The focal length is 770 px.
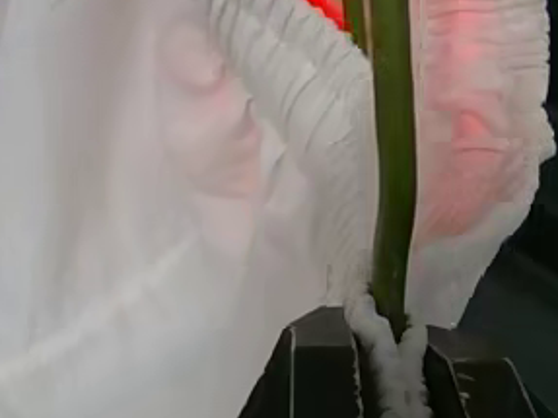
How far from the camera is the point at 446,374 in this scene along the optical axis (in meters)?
0.073

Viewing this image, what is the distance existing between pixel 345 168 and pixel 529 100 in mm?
31

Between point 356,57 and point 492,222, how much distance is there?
1.14 inches

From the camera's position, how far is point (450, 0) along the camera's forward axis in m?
0.114

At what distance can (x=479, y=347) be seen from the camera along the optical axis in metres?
0.076

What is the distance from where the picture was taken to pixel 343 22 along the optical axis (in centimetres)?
11.9

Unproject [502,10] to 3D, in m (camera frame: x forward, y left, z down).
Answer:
(0.113, -0.032, -0.029)

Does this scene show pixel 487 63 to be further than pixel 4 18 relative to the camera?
No

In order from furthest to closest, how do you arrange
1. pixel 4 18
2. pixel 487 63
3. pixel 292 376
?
pixel 4 18, pixel 487 63, pixel 292 376

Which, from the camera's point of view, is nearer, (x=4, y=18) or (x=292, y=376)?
(x=292, y=376)

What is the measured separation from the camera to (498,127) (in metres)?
0.110

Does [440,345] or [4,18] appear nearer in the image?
[440,345]

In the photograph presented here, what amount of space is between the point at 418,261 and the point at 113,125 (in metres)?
0.119

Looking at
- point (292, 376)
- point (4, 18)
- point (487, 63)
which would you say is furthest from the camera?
point (4, 18)

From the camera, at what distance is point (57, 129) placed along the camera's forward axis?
19.4 centimetres

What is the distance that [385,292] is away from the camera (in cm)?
9.0

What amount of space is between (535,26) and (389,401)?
0.065m

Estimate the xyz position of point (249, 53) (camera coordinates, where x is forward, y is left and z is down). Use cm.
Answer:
(11.6, 0.4, -2.3)

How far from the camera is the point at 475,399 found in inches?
2.73

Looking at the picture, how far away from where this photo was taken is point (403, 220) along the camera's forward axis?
0.294 feet

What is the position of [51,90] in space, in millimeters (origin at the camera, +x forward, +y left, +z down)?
(193, 55, -28)

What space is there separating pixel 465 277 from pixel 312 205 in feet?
0.081
